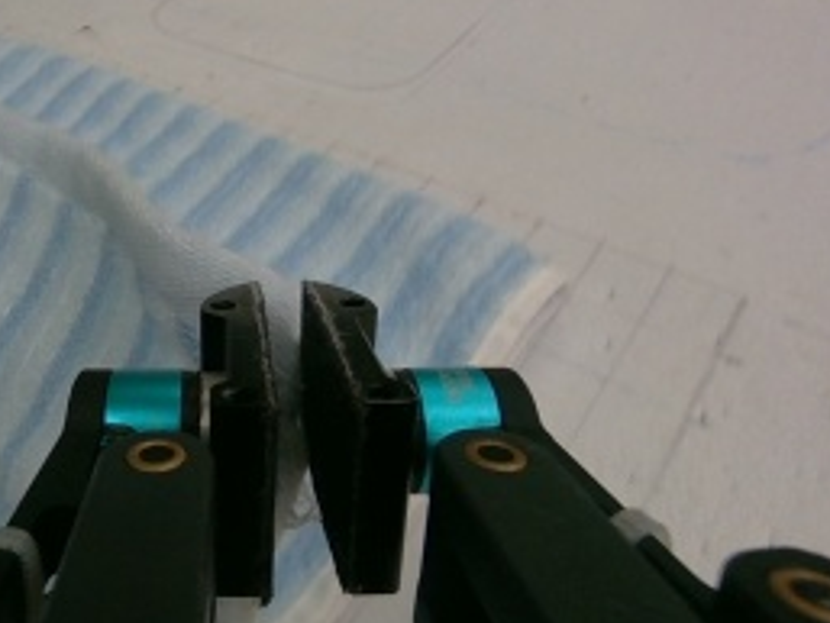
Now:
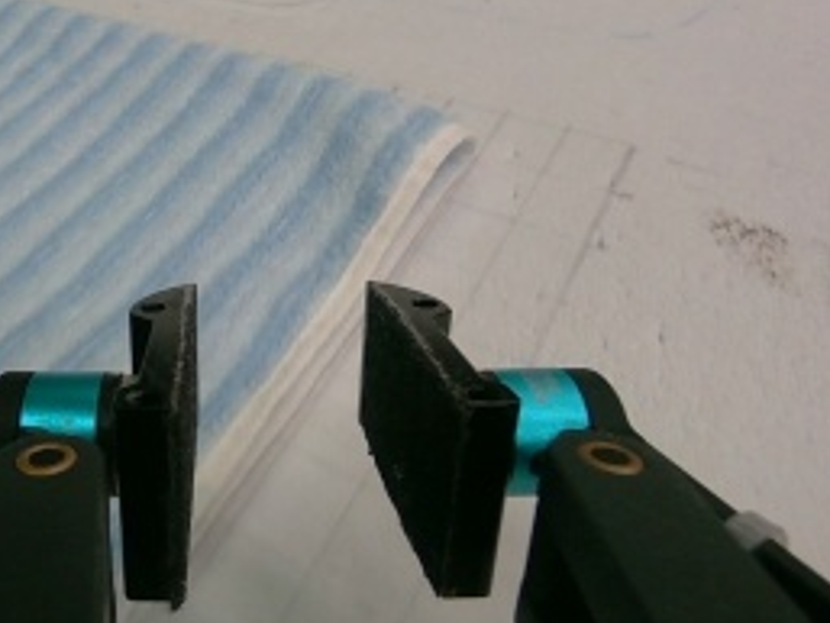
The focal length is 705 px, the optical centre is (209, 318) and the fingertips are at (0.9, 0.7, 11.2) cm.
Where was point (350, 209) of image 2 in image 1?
[427, 360]
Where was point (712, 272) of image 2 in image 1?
out of view
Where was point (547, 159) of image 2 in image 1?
[646, 306]
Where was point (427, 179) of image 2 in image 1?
[515, 335]
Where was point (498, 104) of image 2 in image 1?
[593, 231]
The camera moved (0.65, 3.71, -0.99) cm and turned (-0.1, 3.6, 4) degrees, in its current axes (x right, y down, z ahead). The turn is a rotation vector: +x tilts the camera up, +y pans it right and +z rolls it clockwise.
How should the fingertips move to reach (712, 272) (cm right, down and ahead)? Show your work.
Same point in image 1: out of view, so can't triangulate
Depth by eye ~ 18.0 cm
Right of the camera ~ 13.0 cm
Down from the camera ~ -1.2 cm
From the fingertips = (right, down, depth) - fingertips = (13.0, -1.2, 18.0) - (0.9, 0.7, 11.2) = (12.1, -1.9, 6.8) cm
Between the fingers? no
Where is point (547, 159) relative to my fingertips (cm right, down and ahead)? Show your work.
Same point in image 1: (646, 306)
Lens distortion: small
With the camera's turn undone = (646, 306) rotated by (0.1, -3.6, -4) degrees = (585, 277)
Disparity in y = 277 - 159 = 118 px
Pixels from centre = 277 - 318 = -41 px
Depth = (focal length * move down - pixels from centre * move ahead) / disparity = (705 * 3.71 - (-41) * (-0.99)) / 118 = (2615.55 - 40.59) / 118 = 2574.96 / 118 = 21.8 cm
Right of the camera = (x - centre x) * depth / focal length = (547 - 209) * 21.8 / 705 = 10.5 cm
Down from the camera = (y - centre y) * depth / focal length = (159 - 318) * 21.8 / 705 = -4.9 cm
From the fingertips = (right, down, depth) - fingertips = (10.5, -4.9, 21.8) - (0.9, 0.7, 11.2) = (9.6, -5.6, 10.6) cm
Between the fingers? no
